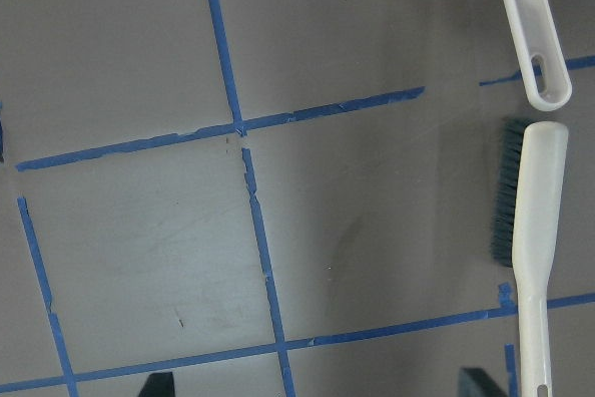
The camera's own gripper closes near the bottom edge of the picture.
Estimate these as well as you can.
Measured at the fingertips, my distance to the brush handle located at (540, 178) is 34 cm.
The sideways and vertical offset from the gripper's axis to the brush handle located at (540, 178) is 22 cm to the right and 6 cm up.
